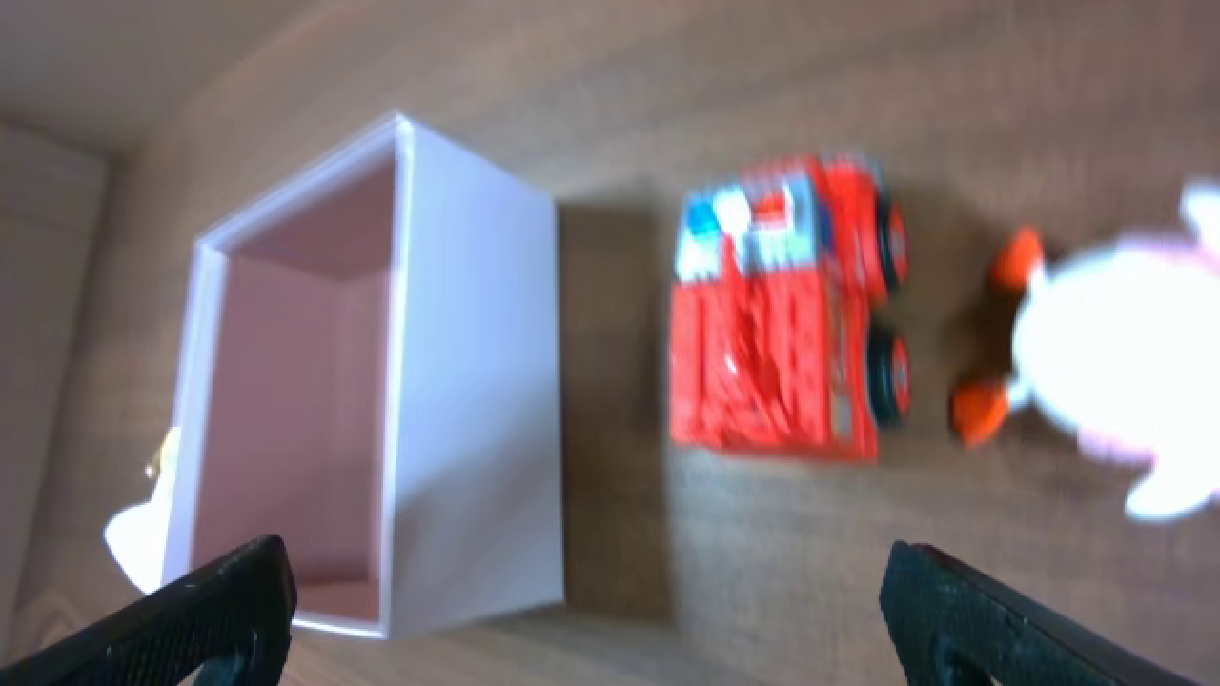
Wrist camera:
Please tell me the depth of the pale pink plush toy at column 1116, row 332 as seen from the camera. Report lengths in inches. 5.6 inches
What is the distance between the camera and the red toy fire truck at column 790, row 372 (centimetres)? 15.8 centimetres
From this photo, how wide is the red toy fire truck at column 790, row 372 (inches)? 2.3 inches
